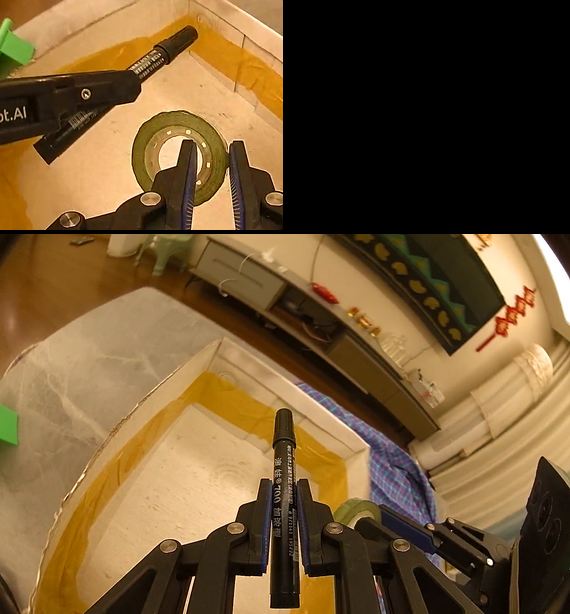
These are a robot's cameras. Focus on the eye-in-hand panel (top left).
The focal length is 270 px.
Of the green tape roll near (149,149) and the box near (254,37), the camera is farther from the box.
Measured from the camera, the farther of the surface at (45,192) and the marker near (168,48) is the surface at (45,192).
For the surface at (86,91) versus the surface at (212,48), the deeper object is the surface at (212,48).
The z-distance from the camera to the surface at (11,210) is 252 millimeters.
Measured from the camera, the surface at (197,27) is 297 millimeters away.
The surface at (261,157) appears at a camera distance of 268 millimeters.
